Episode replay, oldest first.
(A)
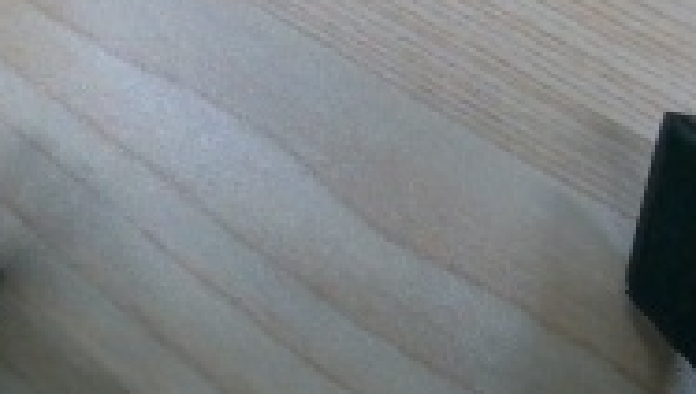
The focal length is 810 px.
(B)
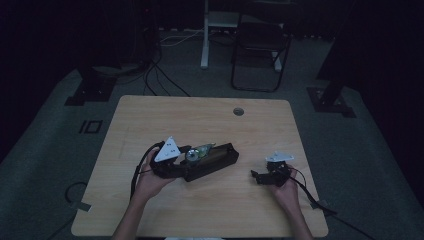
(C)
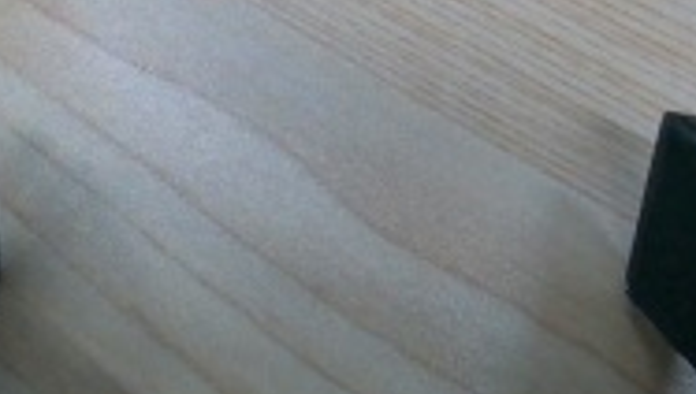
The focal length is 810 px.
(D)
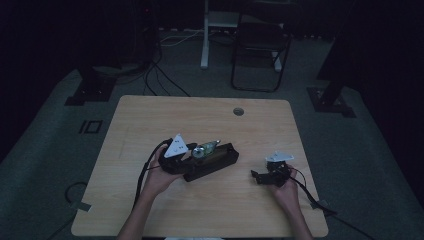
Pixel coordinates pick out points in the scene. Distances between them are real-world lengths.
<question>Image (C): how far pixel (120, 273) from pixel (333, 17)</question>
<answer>Roughly 48 mm</answer>
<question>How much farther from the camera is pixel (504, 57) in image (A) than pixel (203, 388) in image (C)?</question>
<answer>23 mm</answer>
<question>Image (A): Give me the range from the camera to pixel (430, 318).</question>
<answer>Roughly 103 mm</answer>
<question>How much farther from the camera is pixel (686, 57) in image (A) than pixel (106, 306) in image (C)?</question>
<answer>24 mm</answer>
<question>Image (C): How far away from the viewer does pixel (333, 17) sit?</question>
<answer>Roughly 119 mm</answer>
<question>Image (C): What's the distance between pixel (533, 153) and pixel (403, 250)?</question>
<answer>Roughly 23 mm</answer>
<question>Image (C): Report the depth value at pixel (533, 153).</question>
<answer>Roughly 114 mm</answer>
